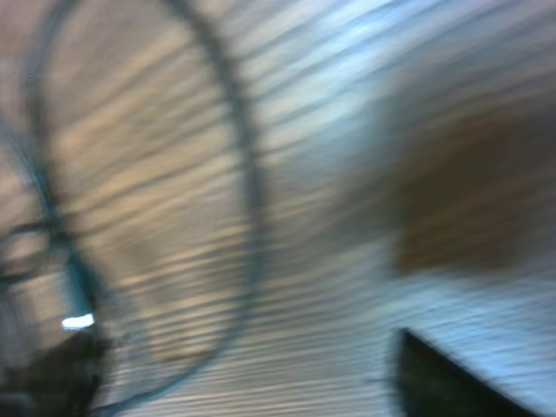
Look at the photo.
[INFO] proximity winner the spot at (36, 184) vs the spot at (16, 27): spot at (16, 27)
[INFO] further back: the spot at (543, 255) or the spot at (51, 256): spot at (51, 256)
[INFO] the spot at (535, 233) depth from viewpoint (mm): 101
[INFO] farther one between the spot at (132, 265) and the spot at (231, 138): spot at (132, 265)
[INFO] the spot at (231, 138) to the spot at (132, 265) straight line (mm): 74
